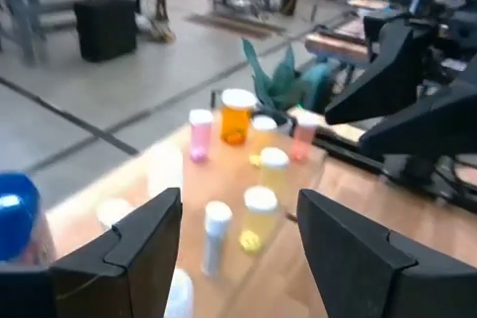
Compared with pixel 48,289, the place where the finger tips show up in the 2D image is higher.
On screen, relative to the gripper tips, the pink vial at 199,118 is higher.
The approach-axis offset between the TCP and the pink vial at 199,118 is 11.0in.
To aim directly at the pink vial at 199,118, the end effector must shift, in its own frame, down.
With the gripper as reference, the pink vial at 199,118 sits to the left.
